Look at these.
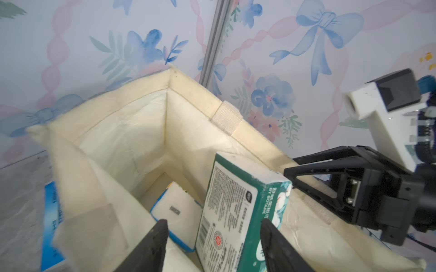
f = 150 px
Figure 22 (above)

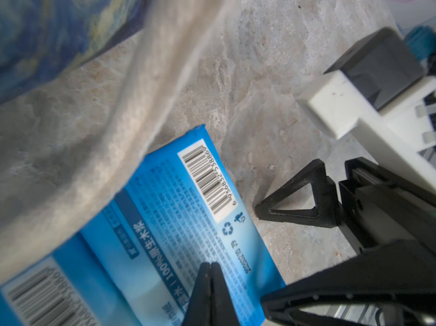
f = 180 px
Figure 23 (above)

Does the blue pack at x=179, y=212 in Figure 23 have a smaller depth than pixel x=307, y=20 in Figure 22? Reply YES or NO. YES.
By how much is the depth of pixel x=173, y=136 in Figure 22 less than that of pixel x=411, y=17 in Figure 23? 9.0cm.
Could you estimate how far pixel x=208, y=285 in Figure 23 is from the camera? 7.5cm.
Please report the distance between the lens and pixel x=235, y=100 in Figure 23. 20.0cm.
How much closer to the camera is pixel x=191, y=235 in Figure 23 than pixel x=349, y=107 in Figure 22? 6.6cm.
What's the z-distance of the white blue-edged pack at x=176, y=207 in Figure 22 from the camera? 25.2cm.
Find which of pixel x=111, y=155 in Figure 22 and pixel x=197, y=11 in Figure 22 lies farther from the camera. Pixel x=197, y=11 in Figure 22.
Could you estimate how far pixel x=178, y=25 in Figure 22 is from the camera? 43.1cm.
